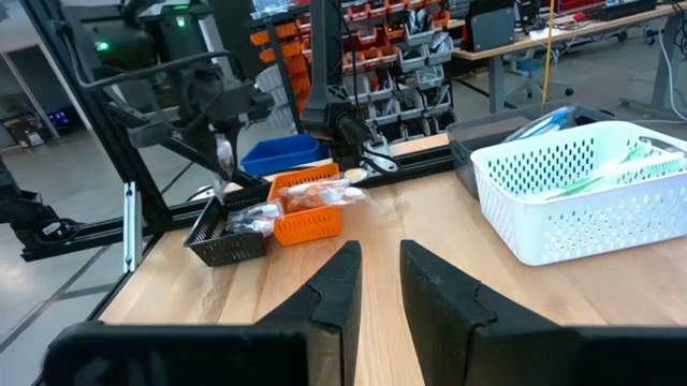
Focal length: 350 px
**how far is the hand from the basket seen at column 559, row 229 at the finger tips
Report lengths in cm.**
29.6

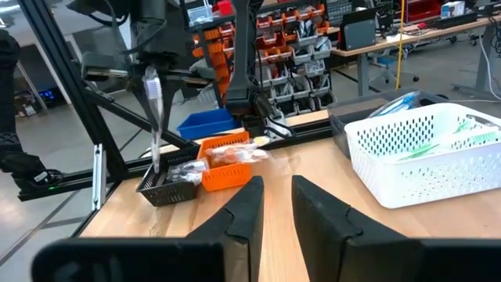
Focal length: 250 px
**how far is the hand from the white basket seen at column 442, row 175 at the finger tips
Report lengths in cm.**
32.7

